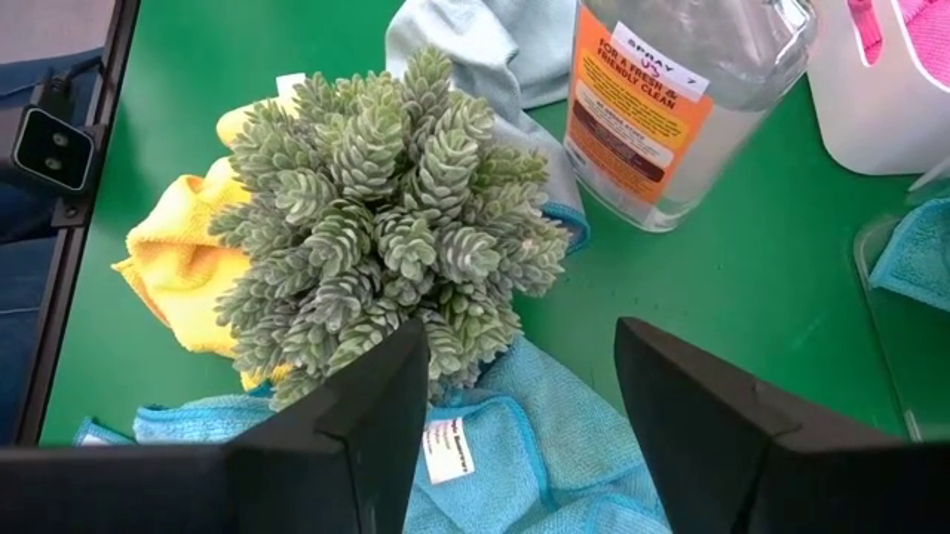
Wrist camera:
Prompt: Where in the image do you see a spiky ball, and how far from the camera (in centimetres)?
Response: (386, 223), 16.4 cm

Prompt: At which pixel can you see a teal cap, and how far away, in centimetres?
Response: I can't tell, because I don't see any teal cap.

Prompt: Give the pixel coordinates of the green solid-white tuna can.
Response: I can't find the green solid-white tuna can in this picture.

